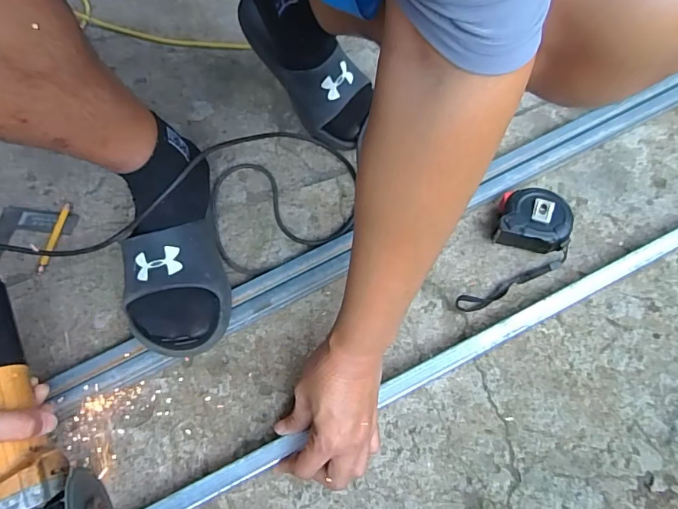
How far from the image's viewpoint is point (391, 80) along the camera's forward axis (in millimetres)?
271

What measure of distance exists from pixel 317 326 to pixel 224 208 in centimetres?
20.9

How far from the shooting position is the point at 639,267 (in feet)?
1.711

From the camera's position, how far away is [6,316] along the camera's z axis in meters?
0.417

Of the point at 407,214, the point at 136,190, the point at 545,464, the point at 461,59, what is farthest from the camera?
the point at 136,190

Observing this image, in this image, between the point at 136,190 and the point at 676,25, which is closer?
the point at 676,25

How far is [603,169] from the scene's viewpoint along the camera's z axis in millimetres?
610

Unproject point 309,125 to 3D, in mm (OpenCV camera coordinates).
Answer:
(-42, -184, 641)

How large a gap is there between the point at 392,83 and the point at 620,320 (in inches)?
16.36

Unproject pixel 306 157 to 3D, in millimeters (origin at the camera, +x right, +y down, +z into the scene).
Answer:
(-46, -137, 634)

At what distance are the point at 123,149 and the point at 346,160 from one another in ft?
0.991

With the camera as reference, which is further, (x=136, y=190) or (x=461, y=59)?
(x=136, y=190)

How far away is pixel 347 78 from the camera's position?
623 millimetres

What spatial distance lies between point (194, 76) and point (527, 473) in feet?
2.310

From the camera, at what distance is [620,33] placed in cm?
24.5

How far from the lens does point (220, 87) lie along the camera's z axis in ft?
2.295

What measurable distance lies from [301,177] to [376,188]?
331 millimetres

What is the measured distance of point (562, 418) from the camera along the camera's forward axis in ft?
1.520

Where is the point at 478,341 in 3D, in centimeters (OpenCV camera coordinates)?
(15.1, 9.4, 48.4)

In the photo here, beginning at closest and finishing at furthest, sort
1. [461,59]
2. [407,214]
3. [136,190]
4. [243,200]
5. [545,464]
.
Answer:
[461,59] → [407,214] → [545,464] → [136,190] → [243,200]

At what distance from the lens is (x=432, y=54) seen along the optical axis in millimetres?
241

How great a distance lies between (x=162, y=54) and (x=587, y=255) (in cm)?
70.6
